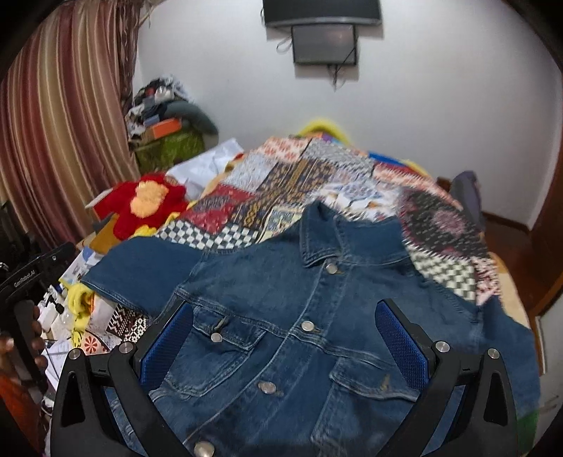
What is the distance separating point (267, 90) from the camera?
129.3 cm

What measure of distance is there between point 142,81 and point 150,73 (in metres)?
0.148

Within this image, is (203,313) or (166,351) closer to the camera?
(166,351)

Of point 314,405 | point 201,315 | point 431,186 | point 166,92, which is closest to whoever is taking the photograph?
point 314,405

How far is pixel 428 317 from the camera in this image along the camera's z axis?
24.6cm

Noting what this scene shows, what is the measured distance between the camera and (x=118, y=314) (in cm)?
32.4

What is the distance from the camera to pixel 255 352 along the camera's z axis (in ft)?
0.784

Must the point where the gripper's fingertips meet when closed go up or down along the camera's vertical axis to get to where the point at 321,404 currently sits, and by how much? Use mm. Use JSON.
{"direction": "down", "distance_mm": 139}

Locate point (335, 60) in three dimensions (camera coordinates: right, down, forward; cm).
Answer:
(32.1, -108.2, 97.1)

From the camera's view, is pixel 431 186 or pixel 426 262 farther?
pixel 431 186

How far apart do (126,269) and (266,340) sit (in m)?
0.327

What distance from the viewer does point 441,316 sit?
0.242 meters

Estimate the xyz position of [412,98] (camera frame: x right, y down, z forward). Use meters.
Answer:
(0.840, -0.902, 1.004)

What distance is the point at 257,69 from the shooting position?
119.7 cm

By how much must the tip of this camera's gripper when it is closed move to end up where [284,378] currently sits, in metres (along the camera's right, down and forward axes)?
(0.000, 0.123, 0.077)

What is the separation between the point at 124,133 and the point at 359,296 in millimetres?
1952

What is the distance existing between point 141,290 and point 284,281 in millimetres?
269

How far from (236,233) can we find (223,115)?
4.836 feet

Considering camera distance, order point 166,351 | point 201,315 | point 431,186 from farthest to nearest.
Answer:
point 431,186, point 201,315, point 166,351

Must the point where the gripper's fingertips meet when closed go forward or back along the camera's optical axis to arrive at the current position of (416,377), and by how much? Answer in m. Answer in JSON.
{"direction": "back", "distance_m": 0.069}

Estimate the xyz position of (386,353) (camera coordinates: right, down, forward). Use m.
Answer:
(0.128, 0.146, 0.218)

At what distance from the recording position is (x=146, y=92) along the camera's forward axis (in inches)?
47.46

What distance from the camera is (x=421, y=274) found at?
30.0cm

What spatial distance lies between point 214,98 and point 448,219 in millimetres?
1756

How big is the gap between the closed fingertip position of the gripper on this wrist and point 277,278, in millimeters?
208

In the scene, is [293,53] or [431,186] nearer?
[431,186]

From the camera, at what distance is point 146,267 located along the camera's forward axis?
0.367 metres
